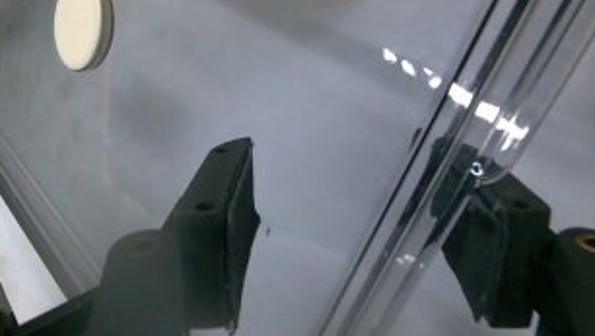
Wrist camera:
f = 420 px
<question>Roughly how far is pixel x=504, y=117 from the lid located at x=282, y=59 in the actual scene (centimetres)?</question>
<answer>9.7</answer>
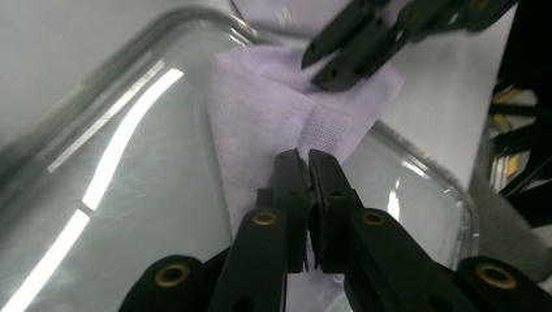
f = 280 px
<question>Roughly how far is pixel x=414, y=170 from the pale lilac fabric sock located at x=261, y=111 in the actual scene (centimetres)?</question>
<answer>10.5</answer>
